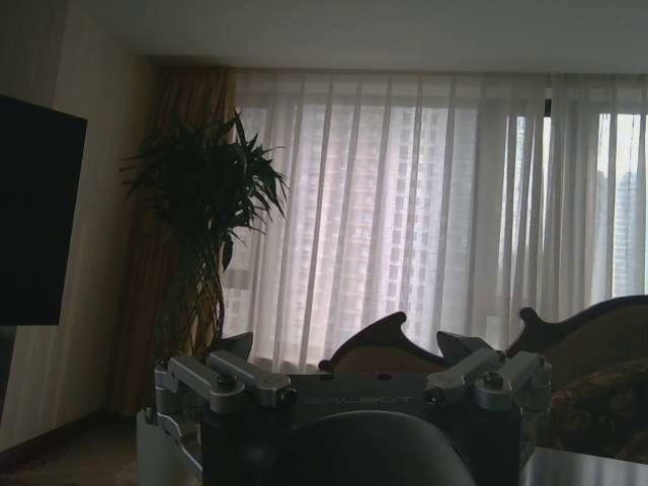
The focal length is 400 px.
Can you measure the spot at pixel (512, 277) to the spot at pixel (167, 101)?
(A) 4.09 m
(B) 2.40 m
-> (B)
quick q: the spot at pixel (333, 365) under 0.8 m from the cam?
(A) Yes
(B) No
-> (B)
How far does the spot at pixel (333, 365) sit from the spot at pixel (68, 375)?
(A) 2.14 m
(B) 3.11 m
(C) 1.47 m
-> (C)
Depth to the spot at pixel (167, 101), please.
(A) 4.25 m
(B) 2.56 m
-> (B)
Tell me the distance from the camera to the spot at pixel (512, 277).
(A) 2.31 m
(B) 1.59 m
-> (A)
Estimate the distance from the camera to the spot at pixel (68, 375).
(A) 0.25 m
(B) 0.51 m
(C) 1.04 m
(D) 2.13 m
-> (D)
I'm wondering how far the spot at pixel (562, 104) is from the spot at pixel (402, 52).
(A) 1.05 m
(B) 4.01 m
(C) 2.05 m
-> (A)
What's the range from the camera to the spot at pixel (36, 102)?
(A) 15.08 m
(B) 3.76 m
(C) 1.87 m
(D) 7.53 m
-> (C)
